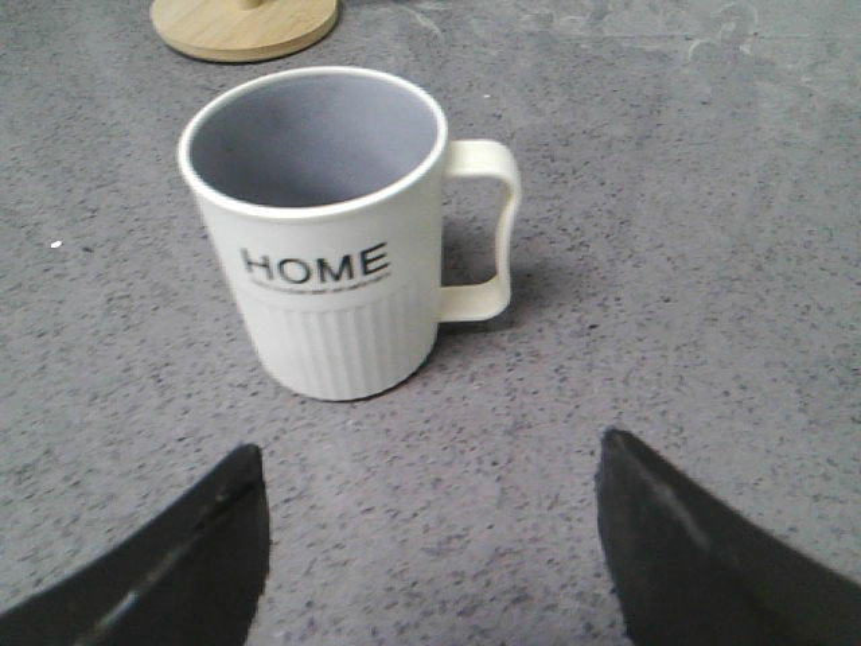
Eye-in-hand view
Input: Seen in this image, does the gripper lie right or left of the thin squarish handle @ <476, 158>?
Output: left
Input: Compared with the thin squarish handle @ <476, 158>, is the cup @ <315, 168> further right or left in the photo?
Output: left
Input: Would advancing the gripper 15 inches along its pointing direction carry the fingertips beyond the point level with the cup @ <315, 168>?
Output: Yep.
